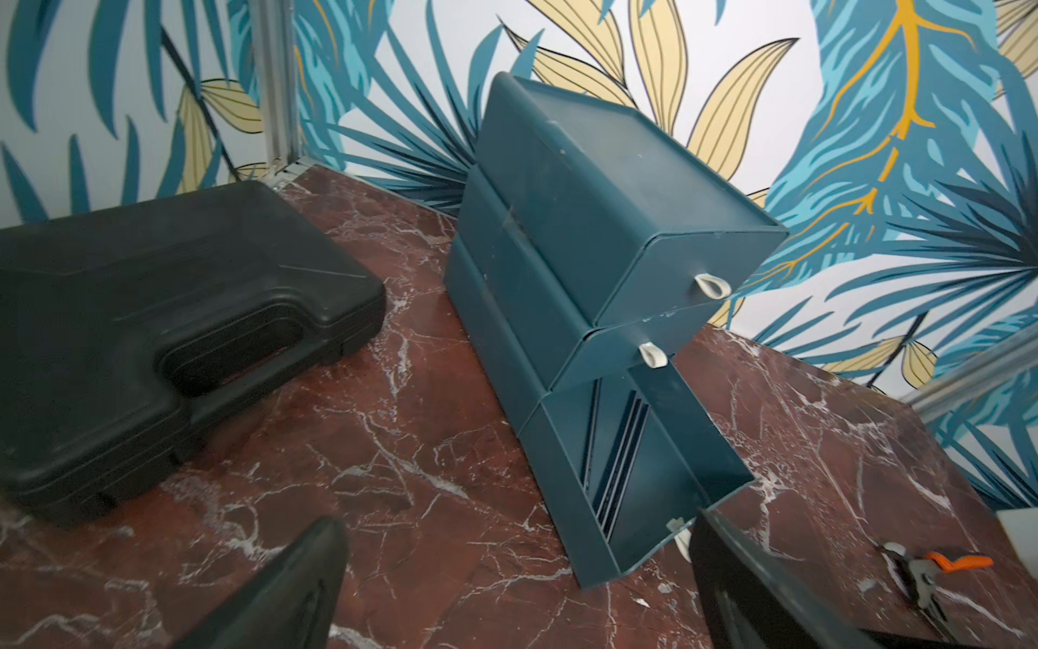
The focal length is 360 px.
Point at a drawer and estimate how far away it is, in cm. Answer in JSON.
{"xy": [632, 219], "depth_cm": 20.8}
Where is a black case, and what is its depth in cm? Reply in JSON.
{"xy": [157, 300], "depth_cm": 24.6}
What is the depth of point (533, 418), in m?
0.31
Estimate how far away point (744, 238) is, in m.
0.26
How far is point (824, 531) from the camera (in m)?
0.41
